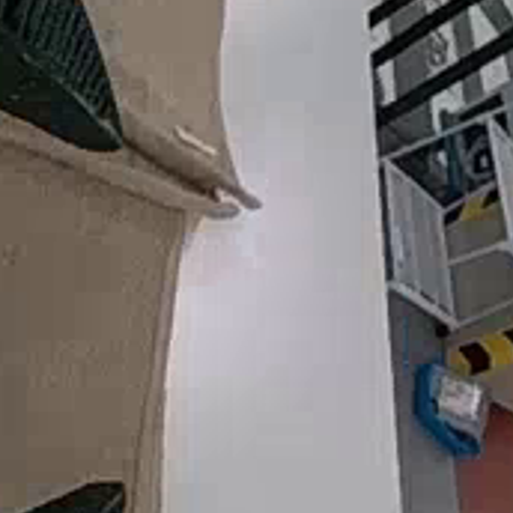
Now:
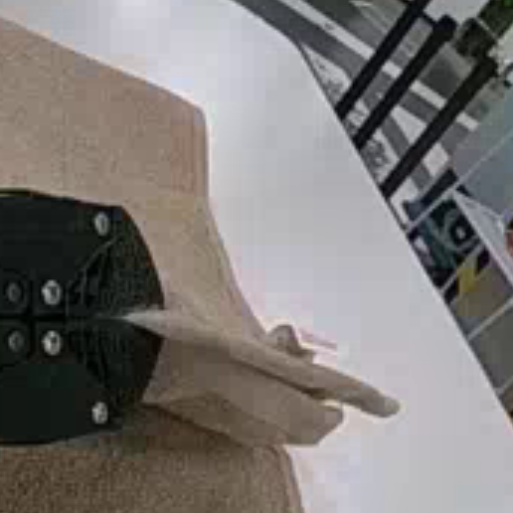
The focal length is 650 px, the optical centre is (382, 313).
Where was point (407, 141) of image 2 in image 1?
[472, 45]
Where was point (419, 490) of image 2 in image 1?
[245, 376]
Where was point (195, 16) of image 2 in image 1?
out of view
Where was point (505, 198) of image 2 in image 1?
out of view
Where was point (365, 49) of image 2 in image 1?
out of view
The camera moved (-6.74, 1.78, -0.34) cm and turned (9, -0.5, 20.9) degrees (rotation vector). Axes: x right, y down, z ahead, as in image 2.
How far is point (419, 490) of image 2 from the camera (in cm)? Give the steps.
Same point in image 1: (245, 376)
Lens distortion: small
With the camera's turn undone = (245, 376) rotated by (-9, 0.5, -20.9) degrees = (298, 525)
Disparity in x = 298 - 419 = -121 px
Pixels from centre = 298 - 382 = -84 px
Depth = (focal length * move right - pixels from centre * move ahead) / disparity = (650 * (-6.74) - (-84) * (-0.34)) / (-121) = (-4381 - 28.56) / (-121) = -4409.56 / (-121) = 36.4 cm
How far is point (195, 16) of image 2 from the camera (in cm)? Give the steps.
Same point in image 1: out of view, so can't triangulate
Depth by eye ~ 71.2 cm
